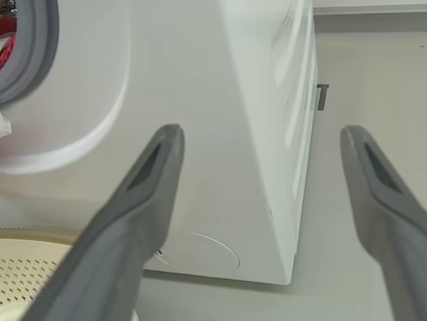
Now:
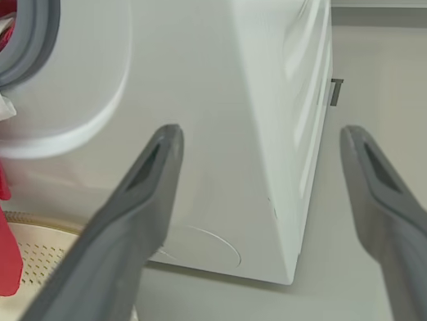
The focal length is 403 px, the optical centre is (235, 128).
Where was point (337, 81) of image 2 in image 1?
[323, 86]
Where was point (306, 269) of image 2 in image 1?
[302, 269]
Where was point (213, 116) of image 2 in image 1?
[209, 123]
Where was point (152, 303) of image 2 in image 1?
[152, 311]
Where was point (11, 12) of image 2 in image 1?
[9, 32]
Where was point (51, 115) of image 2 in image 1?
[50, 130]
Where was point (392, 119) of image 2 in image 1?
[377, 121]
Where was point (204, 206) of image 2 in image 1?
[202, 212]
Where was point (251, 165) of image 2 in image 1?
[247, 169]
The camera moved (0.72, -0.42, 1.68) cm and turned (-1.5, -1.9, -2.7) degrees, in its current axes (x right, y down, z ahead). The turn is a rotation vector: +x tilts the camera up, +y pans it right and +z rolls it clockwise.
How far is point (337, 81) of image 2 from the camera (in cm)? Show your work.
In image 1: (323, 86)
Lens distortion: small
Without the rotation = (323, 86) rotated by (1.5, 1.9, 2.7) degrees = (340, 79)
Disparity in x = 340 - 337 = 3 px, too small to triangulate
Estimated depth ≈ 84.3 cm
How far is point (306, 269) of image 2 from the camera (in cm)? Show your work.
In image 1: (302, 269)
Lens distortion: small
Without the rotation = (302, 269) rotated by (1.5, 1.9, 2.7) degrees = (309, 261)
Disparity in y = 261 - 269 = -8 px, too small to triangulate
Estimated depth ≈ 54.5 cm
